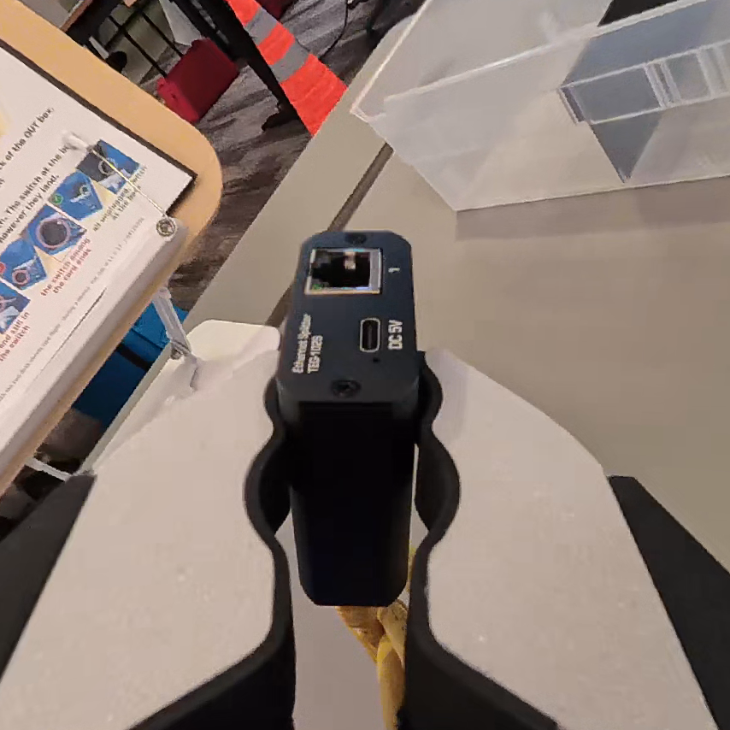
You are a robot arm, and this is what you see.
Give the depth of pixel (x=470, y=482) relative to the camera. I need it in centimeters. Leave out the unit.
9.2
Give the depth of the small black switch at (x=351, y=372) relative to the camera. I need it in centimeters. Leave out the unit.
10.3
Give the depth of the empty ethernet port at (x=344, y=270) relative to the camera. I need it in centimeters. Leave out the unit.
12.6
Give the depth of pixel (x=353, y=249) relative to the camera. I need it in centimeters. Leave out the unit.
12.8
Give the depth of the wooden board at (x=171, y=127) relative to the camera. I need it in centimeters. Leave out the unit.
47.6
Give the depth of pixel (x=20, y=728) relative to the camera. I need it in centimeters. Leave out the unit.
6.0
